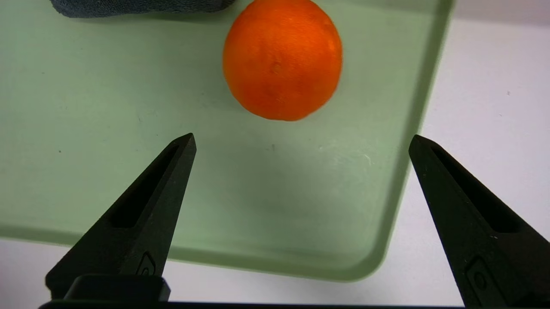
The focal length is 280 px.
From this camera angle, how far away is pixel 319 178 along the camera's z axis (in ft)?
0.772

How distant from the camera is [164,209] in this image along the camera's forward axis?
8.6cm

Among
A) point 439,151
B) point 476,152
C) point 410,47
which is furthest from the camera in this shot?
point 476,152

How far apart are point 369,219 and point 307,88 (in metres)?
0.149

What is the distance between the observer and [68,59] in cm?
21.5

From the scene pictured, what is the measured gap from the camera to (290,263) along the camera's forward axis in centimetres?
26.1

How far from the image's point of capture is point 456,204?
0.083 metres

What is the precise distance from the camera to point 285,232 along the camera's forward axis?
251mm

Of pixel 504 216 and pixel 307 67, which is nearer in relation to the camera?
pixel 504 216

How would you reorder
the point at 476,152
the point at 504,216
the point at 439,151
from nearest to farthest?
the point at 504,216
the point at 439,151
the point at 476,152

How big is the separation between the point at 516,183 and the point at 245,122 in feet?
0.762

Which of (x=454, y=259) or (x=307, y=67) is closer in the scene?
(x=454, y=259)

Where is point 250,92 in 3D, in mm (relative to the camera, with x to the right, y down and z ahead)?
(-14, -34, 149)

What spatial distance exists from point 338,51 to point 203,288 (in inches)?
9.83

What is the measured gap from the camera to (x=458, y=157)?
228 mm

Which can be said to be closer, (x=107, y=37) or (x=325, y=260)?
(x=107, y=37)

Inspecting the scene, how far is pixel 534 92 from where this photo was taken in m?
0.212

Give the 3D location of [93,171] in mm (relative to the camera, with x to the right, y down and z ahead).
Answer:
(-160, 13, 241)

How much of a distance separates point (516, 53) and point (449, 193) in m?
0.192

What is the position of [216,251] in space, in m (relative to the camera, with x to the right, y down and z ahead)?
(-0.057, 0.089, 0.260)

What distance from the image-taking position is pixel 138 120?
0.226 meters

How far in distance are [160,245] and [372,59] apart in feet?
0.627

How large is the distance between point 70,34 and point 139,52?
0.054 metres
